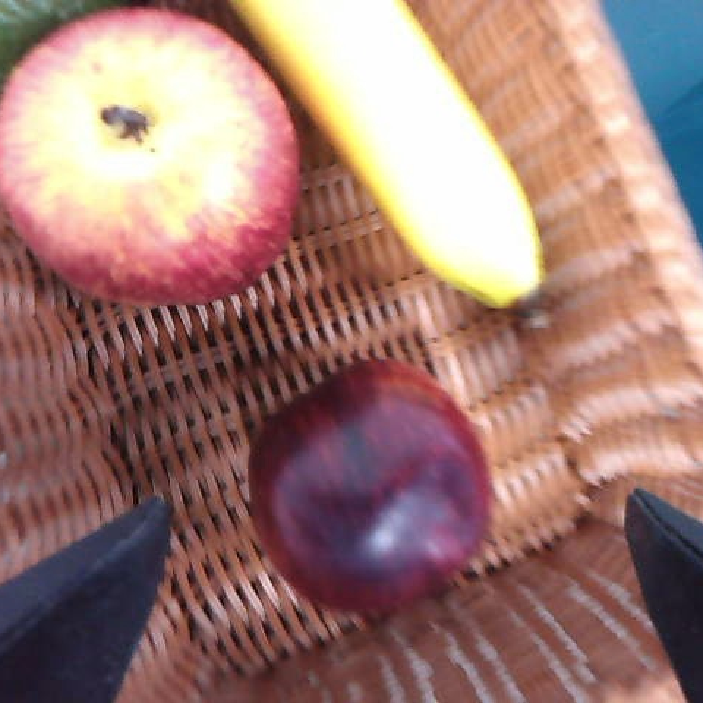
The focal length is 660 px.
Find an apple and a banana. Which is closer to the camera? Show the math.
Apple: pixel (144, 151), depth ≈ 14.2 cm
Banana: pixel (390, 139), depth ≈ 17.7 cm
Depths: 14.2 < 17.7
Answer: apple
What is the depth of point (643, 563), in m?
0.114
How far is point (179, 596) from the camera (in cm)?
19.7
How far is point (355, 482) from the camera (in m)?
0.144
